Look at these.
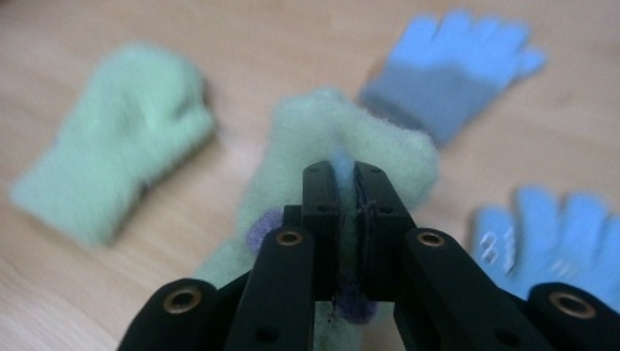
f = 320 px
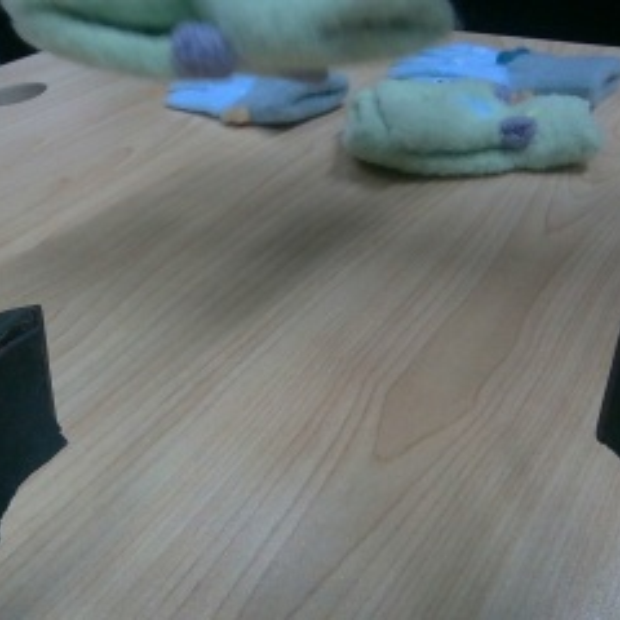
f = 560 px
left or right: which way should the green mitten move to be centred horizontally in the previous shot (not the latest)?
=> right
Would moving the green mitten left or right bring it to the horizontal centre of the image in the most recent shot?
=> left
